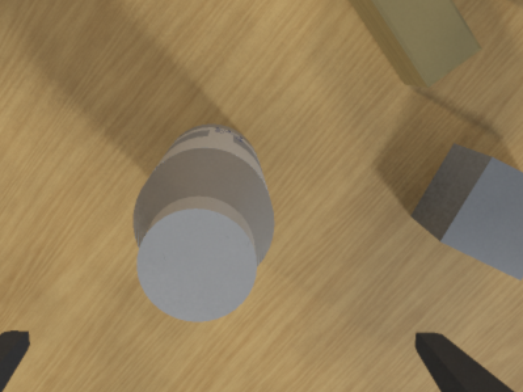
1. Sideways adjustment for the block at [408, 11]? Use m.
0.07m to the right.
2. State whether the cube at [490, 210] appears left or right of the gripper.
Right.
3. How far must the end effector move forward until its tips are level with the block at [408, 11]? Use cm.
Approximately 10cm.
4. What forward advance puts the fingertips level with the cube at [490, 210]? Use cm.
Approximately 10cm.
